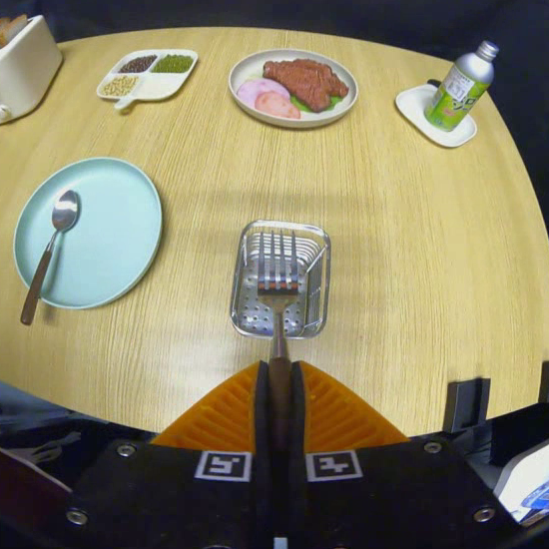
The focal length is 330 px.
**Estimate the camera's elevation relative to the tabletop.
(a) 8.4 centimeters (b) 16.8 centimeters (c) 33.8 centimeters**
c

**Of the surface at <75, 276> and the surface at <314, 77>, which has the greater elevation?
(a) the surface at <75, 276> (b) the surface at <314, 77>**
b

